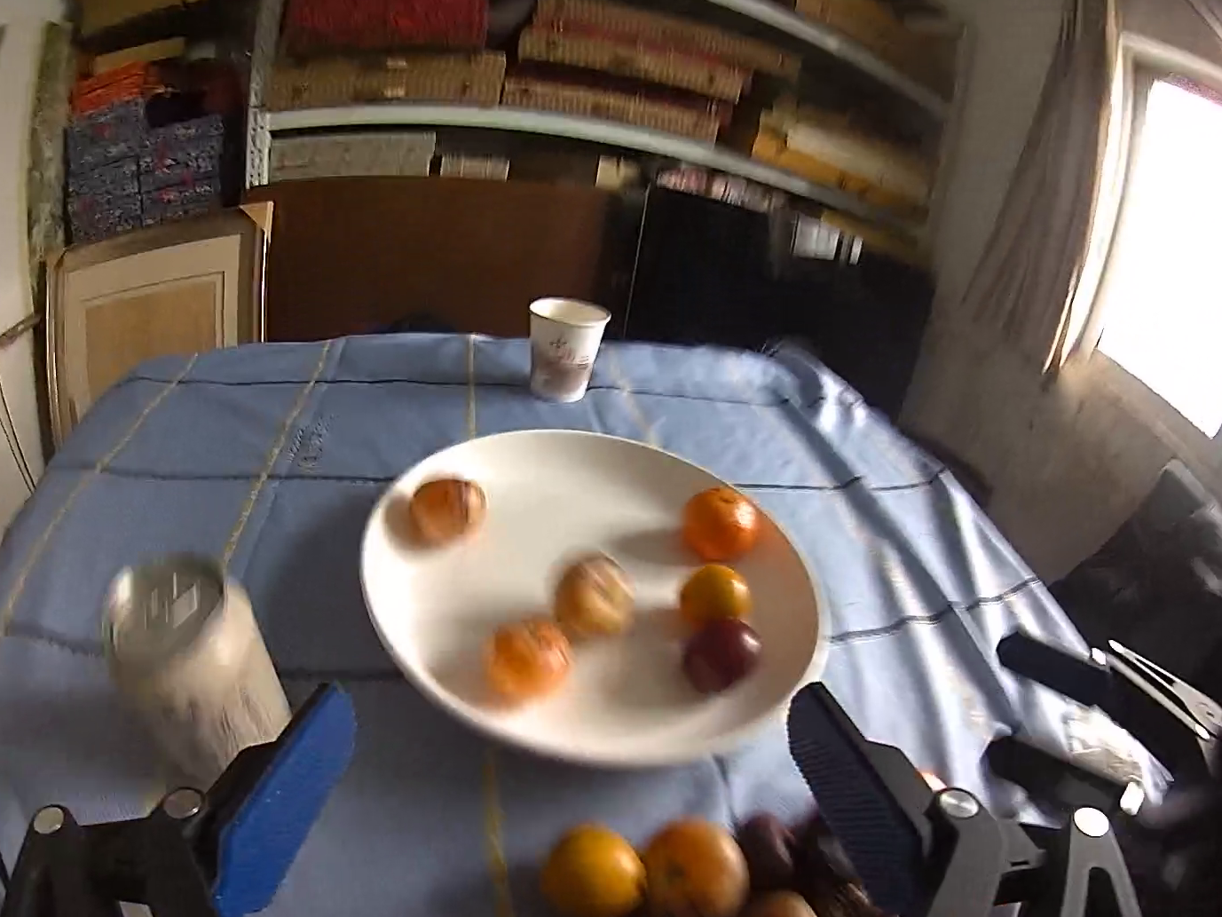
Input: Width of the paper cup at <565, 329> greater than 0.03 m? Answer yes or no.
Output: Yes.
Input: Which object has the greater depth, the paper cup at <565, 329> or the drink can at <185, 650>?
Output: paper cup
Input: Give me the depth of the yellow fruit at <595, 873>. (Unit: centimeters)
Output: 16.6
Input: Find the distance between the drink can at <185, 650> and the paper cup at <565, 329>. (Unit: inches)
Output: 15.7
